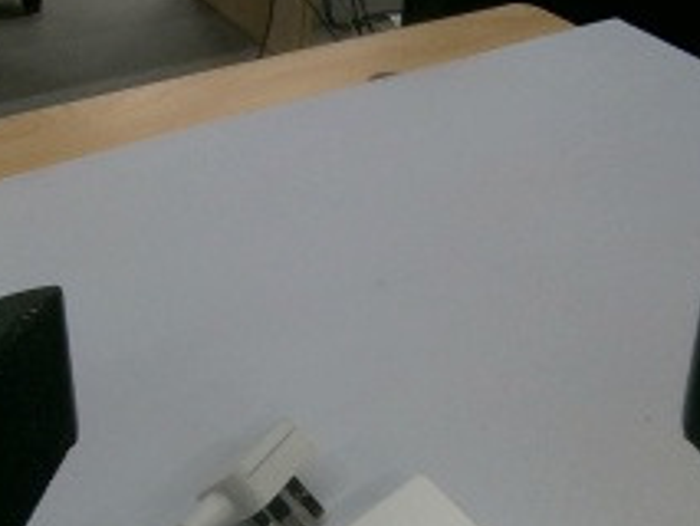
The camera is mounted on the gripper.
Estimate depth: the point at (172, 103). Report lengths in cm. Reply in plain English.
The distance between the lens and the point at (172, 103) is 50.8cm.
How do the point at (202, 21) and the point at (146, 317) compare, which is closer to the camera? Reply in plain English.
The nearer to the camera, of the point at (202, 21) and the point at (146, 317), is the point at (146, 317).
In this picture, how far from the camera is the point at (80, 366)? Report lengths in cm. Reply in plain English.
From the lens, the point at (80, 366) is about 29.9cm away.
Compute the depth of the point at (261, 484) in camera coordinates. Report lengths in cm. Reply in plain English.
Relative to the camera, the point at (261, 484) sits at a depth of 23.3cm.
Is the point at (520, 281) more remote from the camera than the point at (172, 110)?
Nope
